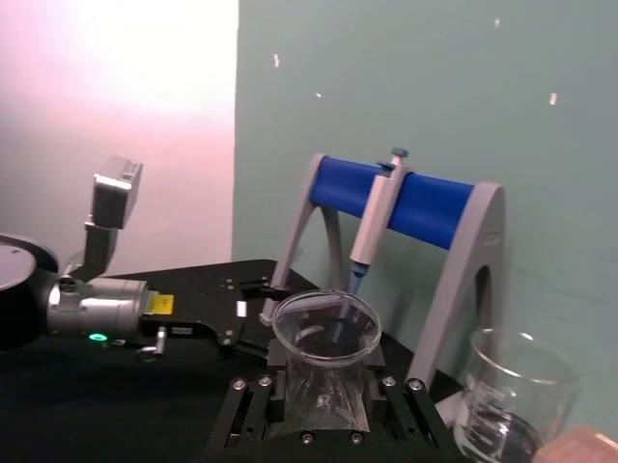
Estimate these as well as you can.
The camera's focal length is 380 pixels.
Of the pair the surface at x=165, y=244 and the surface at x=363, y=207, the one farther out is the surface at x=165, y=244.
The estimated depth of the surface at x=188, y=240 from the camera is 109.2cm.
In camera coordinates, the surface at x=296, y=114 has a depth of 79.2cm.
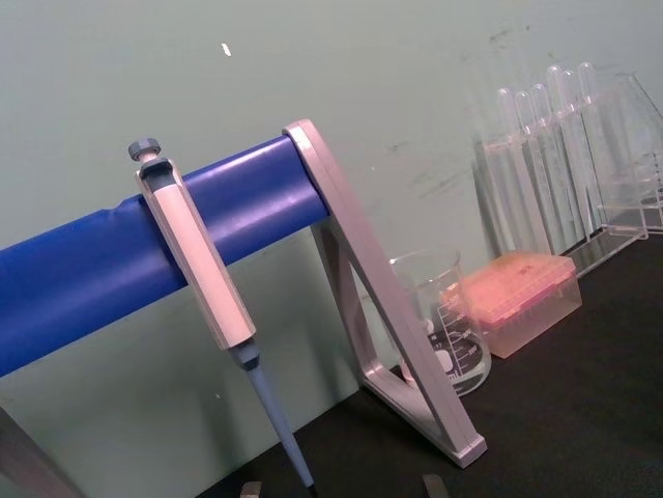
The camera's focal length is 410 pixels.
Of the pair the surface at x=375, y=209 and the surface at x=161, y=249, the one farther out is the surface at x=375, y=209.
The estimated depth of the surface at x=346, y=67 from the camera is 46.6cm.
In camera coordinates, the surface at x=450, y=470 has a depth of 33.5cm.
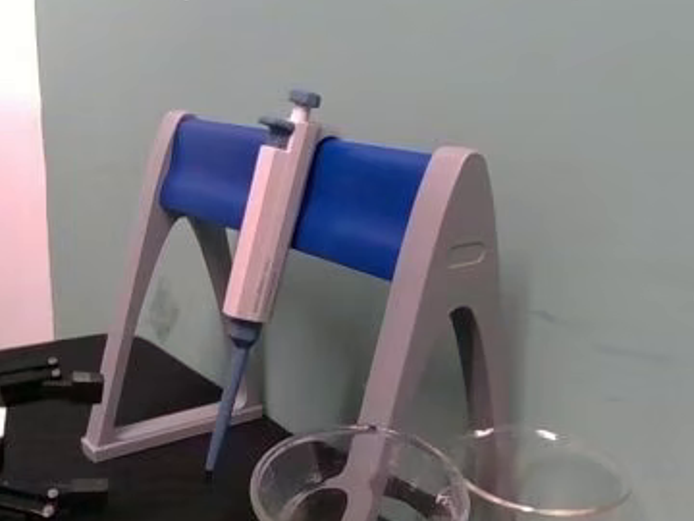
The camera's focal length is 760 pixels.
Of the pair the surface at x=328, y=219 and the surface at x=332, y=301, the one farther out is the surface at x=332, y=301.
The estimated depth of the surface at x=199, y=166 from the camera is 54.2cm.
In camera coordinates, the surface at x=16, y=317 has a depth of 108.9cm.
